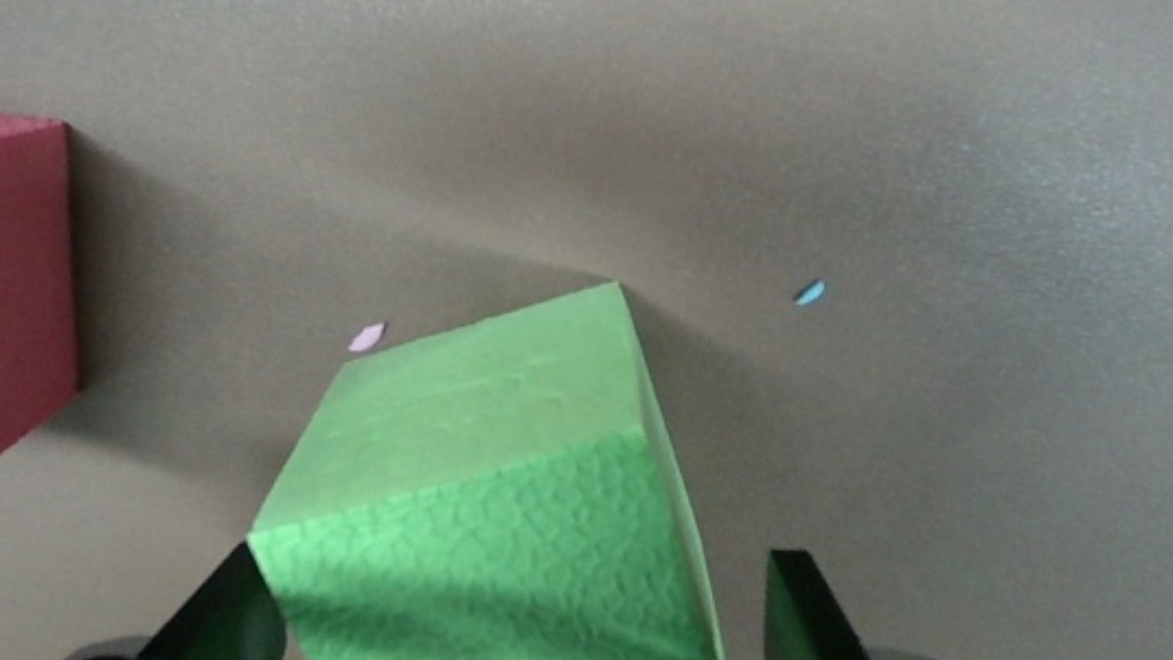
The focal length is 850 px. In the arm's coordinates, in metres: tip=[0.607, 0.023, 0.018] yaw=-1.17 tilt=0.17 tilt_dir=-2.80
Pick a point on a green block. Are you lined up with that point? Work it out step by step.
Green block: pixel (496, 560)
Going straight down, the gripper lands at: (525, 593)
Error right in the image ≈ -0.001 m
Error up in the image ≈ 0.032 m
Image right, in the arm's axes = (cos(yaw), sin(yaw)) = (cos(-1.17), sin(-1.17)) = (0.390, -0.921)
Image up, in the arm's axes = (-sin(yaw), cos(yaw)) = (0.921, 0.390)
Move = error right × image right + error up × image up = -0.001 × (0.390, -0.921) + 0.032 × (0.921, 0.390) = (0.029, 0.013) m
Goal = tip + move = (0.607, 0.023) + (0.029, 0.013) = (0.636, 0.036) m
Length of the move = √(0.029² + 0.013²) = 0.032 m
Lined up (within 0.02 m)? 0.032 ≥ 0.02, so no
